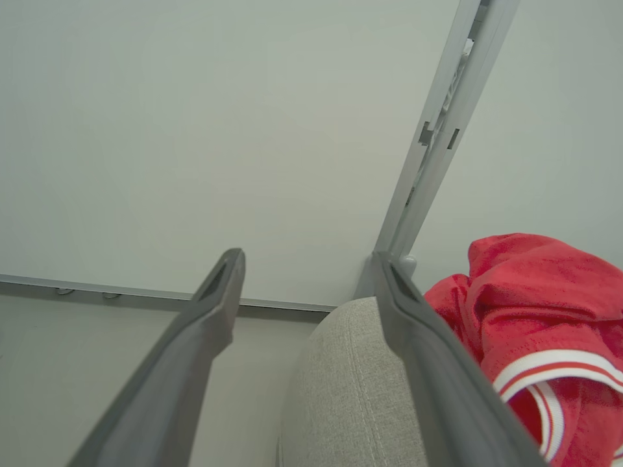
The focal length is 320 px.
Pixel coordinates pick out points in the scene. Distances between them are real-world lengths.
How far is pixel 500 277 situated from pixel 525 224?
1.779ft

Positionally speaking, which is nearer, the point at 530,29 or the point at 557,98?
the point at 530,29

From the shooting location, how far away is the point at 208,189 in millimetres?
554

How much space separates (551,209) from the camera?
2.105 feet

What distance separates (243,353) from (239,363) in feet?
0.080

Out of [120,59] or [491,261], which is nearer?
[491,261]

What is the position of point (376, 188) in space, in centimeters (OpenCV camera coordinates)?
(11.8, -8.2, 58.7)

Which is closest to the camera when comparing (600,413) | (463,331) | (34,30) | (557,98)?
(600,413)

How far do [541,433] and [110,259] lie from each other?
684 mm

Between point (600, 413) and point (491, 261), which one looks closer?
point (600, 413)

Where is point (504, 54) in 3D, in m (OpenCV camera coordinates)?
(0.297, -0.276, 0.491)

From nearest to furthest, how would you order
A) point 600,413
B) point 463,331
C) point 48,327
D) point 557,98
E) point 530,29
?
1. point 600,413
2. point 463,331
3. point 530,29
4. point 557,98
5. point 48,327

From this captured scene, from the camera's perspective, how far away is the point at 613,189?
2.061 feet

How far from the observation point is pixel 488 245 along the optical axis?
0.285m

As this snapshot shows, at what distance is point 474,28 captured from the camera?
473 millimetres

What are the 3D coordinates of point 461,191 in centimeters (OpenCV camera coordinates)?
(28.1, -7.8, 60.6)

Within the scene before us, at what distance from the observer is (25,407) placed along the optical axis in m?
0.483

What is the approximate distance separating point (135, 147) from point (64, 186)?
0.506 ft

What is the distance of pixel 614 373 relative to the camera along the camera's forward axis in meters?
0.172

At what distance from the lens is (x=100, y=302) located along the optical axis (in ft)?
2.287

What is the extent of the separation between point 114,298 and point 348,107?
2.173ft

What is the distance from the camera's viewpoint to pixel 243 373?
2.044ft

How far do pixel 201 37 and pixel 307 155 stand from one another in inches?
9.26
